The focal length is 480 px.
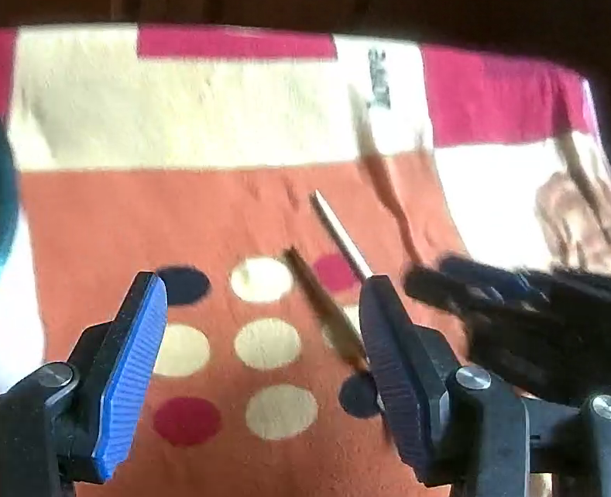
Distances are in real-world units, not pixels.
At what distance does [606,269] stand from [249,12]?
657mm

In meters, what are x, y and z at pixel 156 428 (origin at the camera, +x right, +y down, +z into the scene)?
(-0.075, 0.097, 0.230)

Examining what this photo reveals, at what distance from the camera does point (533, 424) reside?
3.17 inches

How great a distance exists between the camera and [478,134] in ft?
1.357

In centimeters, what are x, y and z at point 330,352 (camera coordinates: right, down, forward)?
(1.5, 6.2, 28.2)

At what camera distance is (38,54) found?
0.284 metres

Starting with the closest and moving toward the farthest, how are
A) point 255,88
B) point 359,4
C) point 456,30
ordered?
1. point 255,88
2. point 359,4
3. point 456,30

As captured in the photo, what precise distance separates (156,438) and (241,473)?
0.047m

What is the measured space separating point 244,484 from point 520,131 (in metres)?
0.400

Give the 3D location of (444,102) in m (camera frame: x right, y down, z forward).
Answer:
(0.127, -0.126, 0.402)

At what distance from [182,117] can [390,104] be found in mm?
173

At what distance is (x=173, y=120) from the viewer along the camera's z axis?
0.323 meters

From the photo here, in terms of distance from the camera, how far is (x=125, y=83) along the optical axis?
30.9 centimetres

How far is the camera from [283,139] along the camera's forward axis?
1.152 ft

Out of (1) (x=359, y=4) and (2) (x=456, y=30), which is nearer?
(1) (x=359, y=4)

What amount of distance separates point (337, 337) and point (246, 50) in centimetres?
22.2

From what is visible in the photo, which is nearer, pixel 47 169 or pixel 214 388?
pixel 214 388

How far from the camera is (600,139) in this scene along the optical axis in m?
0.484

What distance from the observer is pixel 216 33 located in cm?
33.5

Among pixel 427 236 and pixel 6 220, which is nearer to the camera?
pixel 6 220

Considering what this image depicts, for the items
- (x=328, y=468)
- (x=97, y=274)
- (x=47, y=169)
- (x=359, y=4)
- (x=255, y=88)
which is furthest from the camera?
(x=359, y=4)

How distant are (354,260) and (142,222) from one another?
14.2cm

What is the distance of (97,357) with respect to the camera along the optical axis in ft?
0.292
